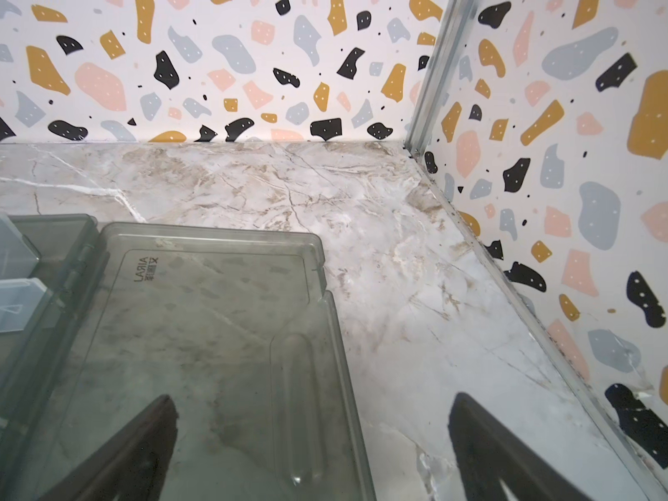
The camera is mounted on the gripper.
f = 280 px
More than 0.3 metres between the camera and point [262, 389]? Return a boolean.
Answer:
False
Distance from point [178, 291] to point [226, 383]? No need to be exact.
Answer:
Around 0.10 metres.
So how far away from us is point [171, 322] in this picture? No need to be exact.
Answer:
Point [171, 322] sits about 0.23 metres away.
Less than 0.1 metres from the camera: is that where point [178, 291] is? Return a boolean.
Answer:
False
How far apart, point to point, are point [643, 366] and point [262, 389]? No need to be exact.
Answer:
0.33 metres or so.
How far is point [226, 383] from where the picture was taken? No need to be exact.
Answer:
0.20 metres from the camera.
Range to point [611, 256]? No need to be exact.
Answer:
It's about 0.28 metres away.
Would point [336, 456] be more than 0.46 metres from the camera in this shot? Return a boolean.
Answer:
False
